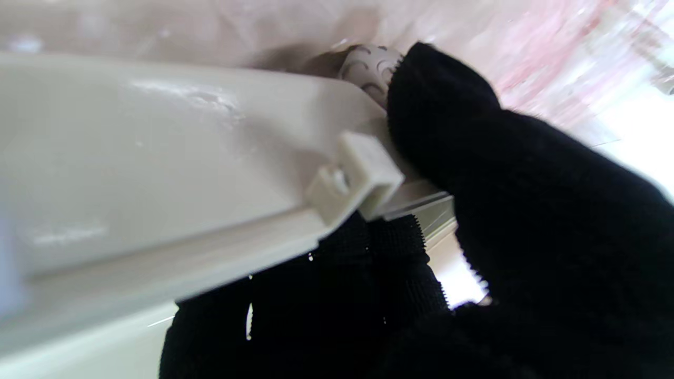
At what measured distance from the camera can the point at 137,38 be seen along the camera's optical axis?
0.237ft

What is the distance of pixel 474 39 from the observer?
14.8cm

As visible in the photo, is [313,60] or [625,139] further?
[625,139]

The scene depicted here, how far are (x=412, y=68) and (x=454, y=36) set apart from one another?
3.01 inches

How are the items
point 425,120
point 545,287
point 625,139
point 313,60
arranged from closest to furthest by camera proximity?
point 545,287, point 425,120, point 313,60, point 625,139

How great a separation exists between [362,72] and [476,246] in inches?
2.97

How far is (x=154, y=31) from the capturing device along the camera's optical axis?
7.3 centimetres

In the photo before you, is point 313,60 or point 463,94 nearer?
point 463,94

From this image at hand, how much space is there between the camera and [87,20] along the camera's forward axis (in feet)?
0.211

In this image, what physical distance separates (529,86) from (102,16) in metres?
0.288

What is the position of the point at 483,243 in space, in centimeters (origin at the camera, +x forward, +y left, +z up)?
(6.3, -3.1, -1.2)

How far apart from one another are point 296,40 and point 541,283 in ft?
0.313

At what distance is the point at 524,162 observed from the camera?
5.8 centimetres

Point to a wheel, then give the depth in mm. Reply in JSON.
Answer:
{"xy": [368, 63], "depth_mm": 109}

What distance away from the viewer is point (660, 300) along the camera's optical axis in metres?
0.045

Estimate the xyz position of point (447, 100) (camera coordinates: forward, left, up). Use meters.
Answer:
(0.073, -0.027, 0.022)

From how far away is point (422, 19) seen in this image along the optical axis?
117 millimetres

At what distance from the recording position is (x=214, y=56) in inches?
3.38
